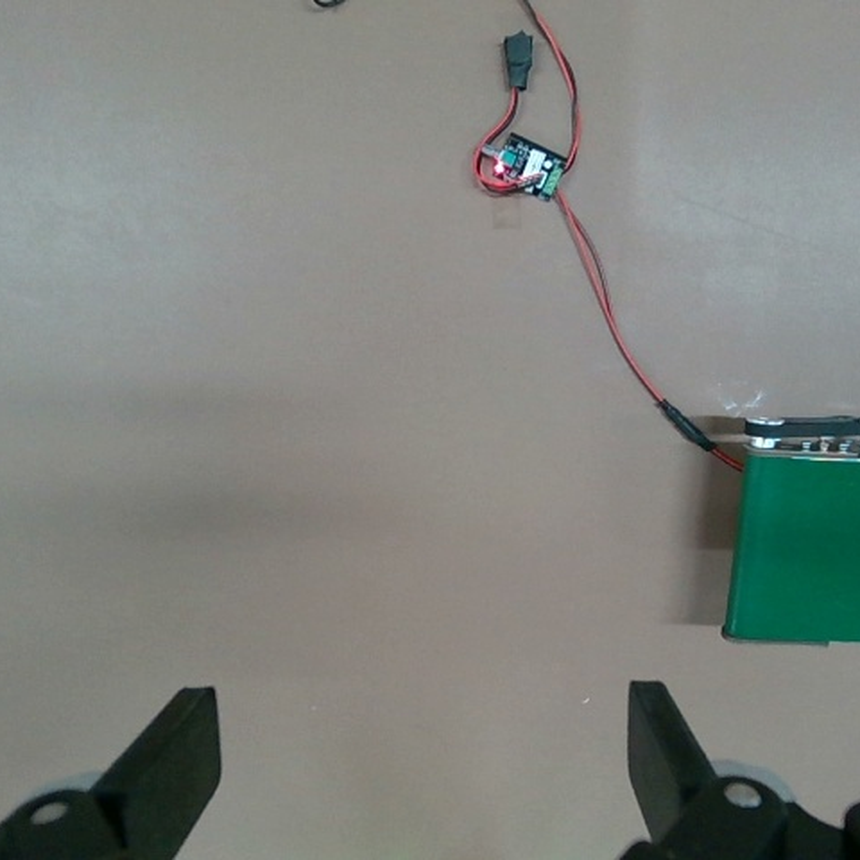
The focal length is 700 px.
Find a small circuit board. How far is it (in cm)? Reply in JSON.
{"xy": [524, 160], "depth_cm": 53.2}
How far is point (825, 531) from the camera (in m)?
0.53
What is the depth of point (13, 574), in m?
0.61
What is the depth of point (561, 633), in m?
0.62
